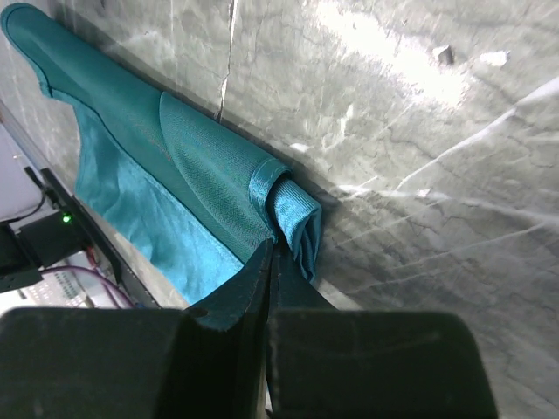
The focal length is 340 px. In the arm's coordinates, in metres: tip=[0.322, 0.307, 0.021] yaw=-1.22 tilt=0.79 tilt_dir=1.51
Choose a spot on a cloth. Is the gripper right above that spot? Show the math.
Cloth: at (175, 191)
Where the gripper would land: (285, 242)
Error right in the picture ≈ -0.081 m
Error up in the picture ≈ -0.004 m
Picture right, in the arm's axes = (cos(yaw), sin(yaw)) = (cos(-1.22), sin(-1.22)) = (0.344, -0.939)
Picture up, in the arm's axes = (-sin(yaw), cos(yaw)) = (0.939, 0.344)
Move = error right × picture right + error up × picture up = -0.081 × (0.344, -0.939) + (-0.004) × (0.939, 0.344) = (-0.032, 0.075) m
Goal = tip + move = (0.322, 0.307) + (-0.032, 0.075) = (0.290, 0.382) m
Length of the move = √((-0.032)² + 0.075²) = 0.082 m
Lined up (within 0.02 m)? 0.082 ≥ 0.02, so no
